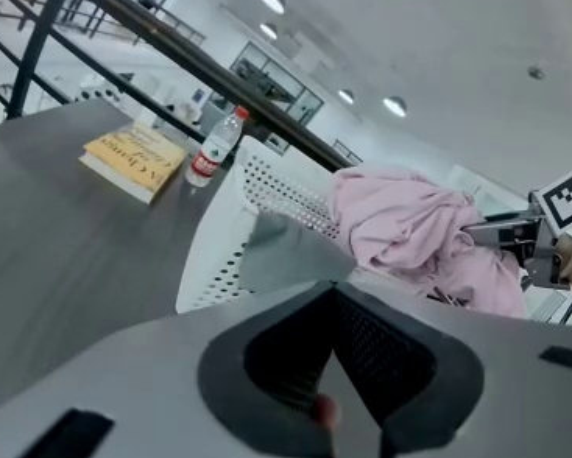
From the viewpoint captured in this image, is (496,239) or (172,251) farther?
(172,251)

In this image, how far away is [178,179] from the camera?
21.80 inches

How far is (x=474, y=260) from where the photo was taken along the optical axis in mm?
297

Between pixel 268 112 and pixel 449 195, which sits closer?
pixel 449 195

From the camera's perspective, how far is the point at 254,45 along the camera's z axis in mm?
5114

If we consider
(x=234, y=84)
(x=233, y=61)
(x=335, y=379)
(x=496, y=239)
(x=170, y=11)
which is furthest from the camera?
(x=233, y=61)

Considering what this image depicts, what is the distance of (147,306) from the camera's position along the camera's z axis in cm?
30.9

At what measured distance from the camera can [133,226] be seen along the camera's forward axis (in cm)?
37.9

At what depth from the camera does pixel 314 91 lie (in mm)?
5739

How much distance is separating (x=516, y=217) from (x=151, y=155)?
69.0cm

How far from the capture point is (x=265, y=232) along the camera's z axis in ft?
0.761

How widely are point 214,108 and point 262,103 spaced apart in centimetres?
687.8

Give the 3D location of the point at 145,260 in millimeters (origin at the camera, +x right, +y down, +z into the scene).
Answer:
(-213, 55, 354)

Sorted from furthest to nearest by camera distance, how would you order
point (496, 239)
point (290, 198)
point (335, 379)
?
point (290, 198), point (335, 379), point (496, 239)

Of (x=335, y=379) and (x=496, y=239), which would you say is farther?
(x=335, y=379)

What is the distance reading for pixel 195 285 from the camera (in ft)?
0.968

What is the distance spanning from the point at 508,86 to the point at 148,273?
13.954 feet

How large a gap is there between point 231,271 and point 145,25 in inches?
29.33

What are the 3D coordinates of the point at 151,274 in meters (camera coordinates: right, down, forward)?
(-0.197, 0.073, 0.346)

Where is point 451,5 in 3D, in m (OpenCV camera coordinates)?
(2.052, -2.783, 1.650)

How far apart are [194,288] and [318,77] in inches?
265.58

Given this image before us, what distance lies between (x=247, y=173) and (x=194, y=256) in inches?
7.30

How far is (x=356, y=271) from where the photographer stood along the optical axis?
300mm
